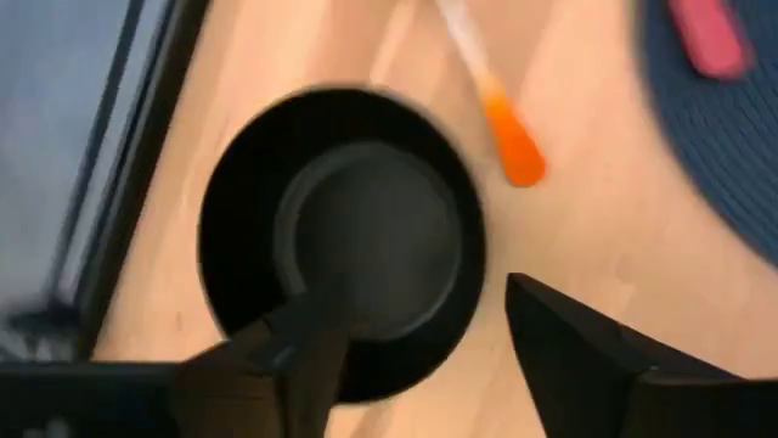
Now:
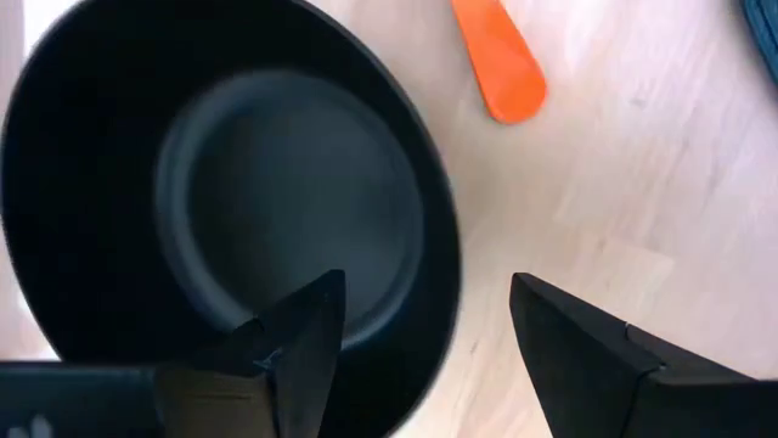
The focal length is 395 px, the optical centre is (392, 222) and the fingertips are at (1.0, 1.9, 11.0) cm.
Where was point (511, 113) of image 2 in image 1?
[521, 180]
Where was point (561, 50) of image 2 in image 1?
[555, 144]
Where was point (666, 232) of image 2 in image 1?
[629, 267]
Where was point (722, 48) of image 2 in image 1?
[657, 146]
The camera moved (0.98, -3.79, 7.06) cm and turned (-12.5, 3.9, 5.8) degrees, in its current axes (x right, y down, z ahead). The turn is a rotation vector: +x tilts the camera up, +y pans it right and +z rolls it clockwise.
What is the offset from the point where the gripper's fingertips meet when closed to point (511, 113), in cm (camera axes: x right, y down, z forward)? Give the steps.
Match in image 1: (521, 180)
Lens distortion: small
With the camera's turn undone = (521, 180) rotated by (12.5, -3.9, -5.8) degrees = (488, 79)
Shift in y = 79 - 113 = -34 px
Pixels from centre = 79 - 222 = -143 px
Depth = (focal length * move down - pixels from centre * move ahead) / shift = (395 * (-3.79) - (-143) * 7.06) / (-34) = (-1497.05 - (-1009.58)) / (-34) = -487.47 / (-34) = 14.3 cm
Right of the camera = (x - centre x) * depth / focal length = (511 - 392) * 14.3 / 395 = 4.3 cm
Down from the camera = (y - centre y) * depth / focal length = (113 - 222) * 14.3 / 395 = -3.9 cm
Offset = (right, down, depth) - fingertips = (4.3, -3.9, 14.3) - (1.0, 1.9, 11.0) = (3.3, -5.8, 3.3) cm
Would the fingertips close on that exact spot? no
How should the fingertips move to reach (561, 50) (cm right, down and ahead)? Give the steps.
Match in image 1: (555, 144)
Lens distortion: small
With the camera's turn undone = (555, 144) rotated by (12.5, -3.9, -5.8) degrees = (522, 36)
Shift in x = 522 - 561 = -39 px
Pixels from centre = 522 - 392 = 130 px
Depth = (focal length * move right - pixels from centre * move ahead) / shift = (395 * 0.98 - 130 * 7.06) / (-39) = (387.1 - 917.8) / (-39) = -530.7 / (-39) = 13.6 cm
Right of the camera = (x - centre x) * depth / focal length = (561 - 392) * 13.6 / 395 = 5.8 cm
Down from the camera = (y - centre y) * depth / focal length = (50 - 222) * 13.6 / 395 = -5.9 cm
Offset = (right, down, depth) - fingertips = (5.8, -5.9, 13.6) - (1.0, 1.9, 11.0) = (4.8, -7.8, 2.6) cm
Would the fingertips close on that exact spot? no
